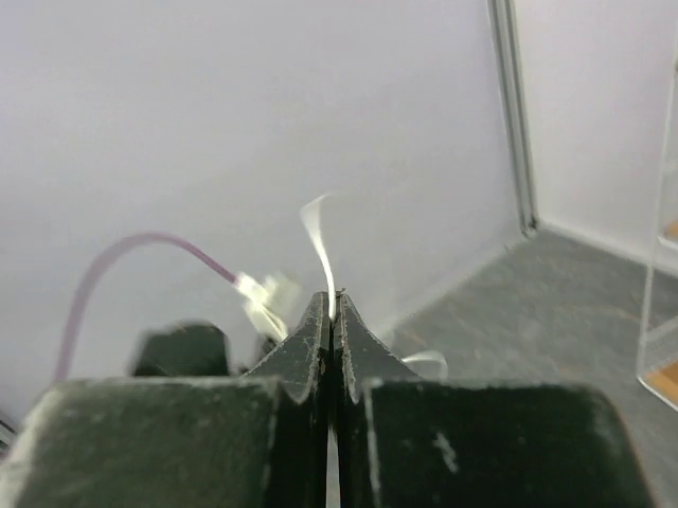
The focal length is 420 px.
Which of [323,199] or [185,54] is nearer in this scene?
[185,54]

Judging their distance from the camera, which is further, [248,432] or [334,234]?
[334,234]

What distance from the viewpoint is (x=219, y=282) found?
2.236ft

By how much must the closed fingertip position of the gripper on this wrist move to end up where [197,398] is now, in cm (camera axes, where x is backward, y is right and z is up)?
(11.6, -0.9, 0.6)

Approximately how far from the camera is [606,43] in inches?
24.03

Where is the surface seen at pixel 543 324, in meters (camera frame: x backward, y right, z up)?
(-0.678, 0.341, -0.115)

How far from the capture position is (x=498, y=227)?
921mm

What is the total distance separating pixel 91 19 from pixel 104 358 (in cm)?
47.4

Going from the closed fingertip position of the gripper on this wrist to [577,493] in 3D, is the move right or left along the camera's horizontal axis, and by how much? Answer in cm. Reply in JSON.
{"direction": "right", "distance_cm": 1.9}

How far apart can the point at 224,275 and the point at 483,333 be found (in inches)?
17.60

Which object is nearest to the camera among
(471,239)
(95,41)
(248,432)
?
(248,432)

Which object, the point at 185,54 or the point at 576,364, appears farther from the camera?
the point at 576,364

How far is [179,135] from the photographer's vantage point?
0.575 metres

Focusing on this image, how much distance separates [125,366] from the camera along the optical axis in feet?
2.171

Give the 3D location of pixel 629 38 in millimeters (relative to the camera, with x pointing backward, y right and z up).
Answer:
(-581, 415, 307)

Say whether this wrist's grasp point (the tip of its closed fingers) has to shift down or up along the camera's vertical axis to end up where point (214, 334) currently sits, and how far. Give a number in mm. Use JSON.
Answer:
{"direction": "down", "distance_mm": 44}

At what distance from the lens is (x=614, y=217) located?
0.743 metres

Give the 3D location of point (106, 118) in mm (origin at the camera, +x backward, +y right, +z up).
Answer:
(-529, -298, 176)

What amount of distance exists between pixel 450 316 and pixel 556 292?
0.187 meters

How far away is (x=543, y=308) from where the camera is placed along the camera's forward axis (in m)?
0.704

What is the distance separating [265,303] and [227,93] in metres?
0.354

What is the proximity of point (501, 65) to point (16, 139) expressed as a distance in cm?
76.7

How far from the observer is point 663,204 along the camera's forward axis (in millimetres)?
449

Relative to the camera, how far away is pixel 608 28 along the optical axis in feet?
1.958

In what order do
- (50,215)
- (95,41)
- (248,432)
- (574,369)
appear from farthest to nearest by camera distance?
(574,369)
(50,215)
(95,41)
(248,432)

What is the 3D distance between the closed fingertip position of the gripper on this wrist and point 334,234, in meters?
0.596

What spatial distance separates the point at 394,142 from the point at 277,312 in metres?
0.457
